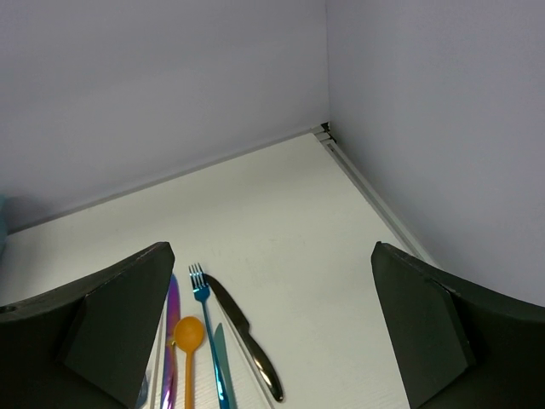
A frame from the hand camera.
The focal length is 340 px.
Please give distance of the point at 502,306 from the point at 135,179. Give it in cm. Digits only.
71.5

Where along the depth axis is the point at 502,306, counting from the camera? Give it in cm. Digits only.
7.5

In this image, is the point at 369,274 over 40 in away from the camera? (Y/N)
N

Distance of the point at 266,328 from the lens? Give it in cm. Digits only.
44.9

